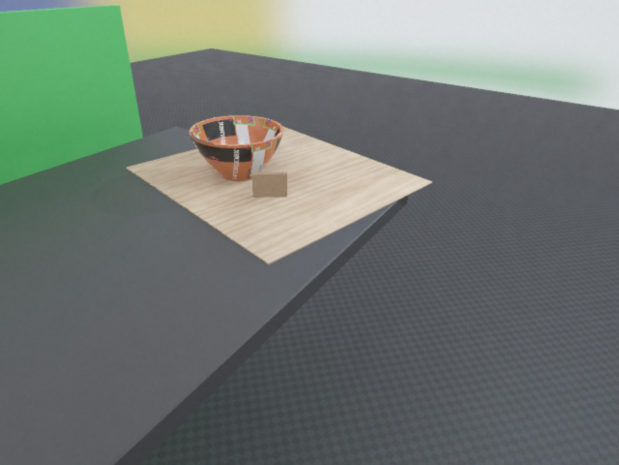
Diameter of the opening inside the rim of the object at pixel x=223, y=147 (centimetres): 14.1
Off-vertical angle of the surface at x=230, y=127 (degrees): 22
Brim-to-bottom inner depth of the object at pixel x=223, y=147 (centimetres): 7.2
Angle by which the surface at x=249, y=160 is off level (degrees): 63
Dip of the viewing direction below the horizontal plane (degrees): 31
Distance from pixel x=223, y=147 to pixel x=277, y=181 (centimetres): 9.2
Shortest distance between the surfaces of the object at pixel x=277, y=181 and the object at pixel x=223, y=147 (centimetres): 2.6
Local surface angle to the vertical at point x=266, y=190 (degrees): 0
